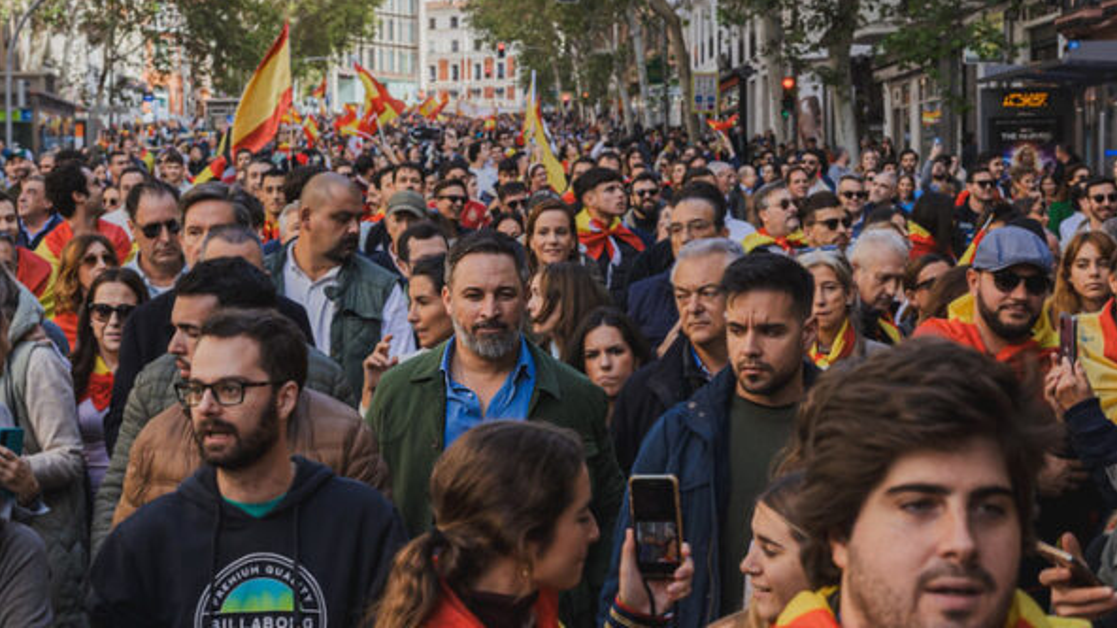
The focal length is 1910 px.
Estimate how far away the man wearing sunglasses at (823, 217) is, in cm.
1073.4
